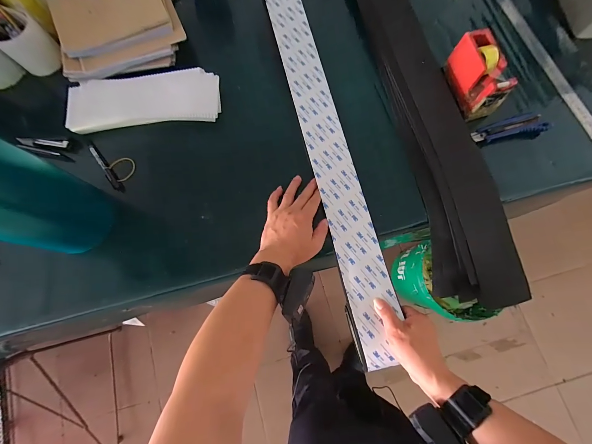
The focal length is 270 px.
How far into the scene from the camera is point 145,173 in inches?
20.70

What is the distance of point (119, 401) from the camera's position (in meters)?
1.11

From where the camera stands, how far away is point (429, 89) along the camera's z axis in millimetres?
505

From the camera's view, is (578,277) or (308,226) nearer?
(308,226)

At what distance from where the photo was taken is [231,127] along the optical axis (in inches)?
21.17

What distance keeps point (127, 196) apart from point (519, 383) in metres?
1.51

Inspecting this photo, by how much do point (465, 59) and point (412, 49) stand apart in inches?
3.93

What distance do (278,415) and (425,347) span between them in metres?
0.97

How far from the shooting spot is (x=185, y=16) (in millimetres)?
615

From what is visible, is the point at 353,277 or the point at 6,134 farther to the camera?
the point at 6,134

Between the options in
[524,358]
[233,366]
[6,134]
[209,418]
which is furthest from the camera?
[524,358]

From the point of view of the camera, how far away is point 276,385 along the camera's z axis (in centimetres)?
113.1

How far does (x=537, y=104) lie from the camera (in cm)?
54.2

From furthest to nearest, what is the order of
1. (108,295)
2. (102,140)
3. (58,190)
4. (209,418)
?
(102,140) → (108,295) → (58,190) → (209,418)

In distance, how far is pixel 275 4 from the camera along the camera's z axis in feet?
1.92

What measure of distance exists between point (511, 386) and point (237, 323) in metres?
1.31

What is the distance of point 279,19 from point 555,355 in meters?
1.56

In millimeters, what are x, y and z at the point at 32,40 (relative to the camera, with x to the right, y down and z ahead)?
(-533, -367, 537)

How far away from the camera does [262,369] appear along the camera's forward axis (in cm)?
113.3

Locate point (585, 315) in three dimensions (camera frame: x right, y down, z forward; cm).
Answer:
(122.3, 39.4, 111.9)

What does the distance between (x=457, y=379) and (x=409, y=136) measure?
0.40m

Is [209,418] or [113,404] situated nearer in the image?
[209,418]

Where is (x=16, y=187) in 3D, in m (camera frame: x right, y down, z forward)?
(-0.382, -0.047, 0.363)
